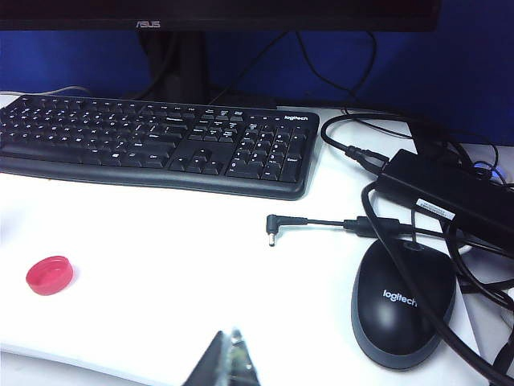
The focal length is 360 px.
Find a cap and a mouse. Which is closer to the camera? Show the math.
Cap: pixel (50, 274), depth ≈ 29.2 cm
Mouse: pixel (401, 310), depth ≈ 22.4 cm
Depths: 22.4 < 29.2
Answer: mouse
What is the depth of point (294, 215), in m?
0.360
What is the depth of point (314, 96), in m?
0.606
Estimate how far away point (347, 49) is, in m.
0.557
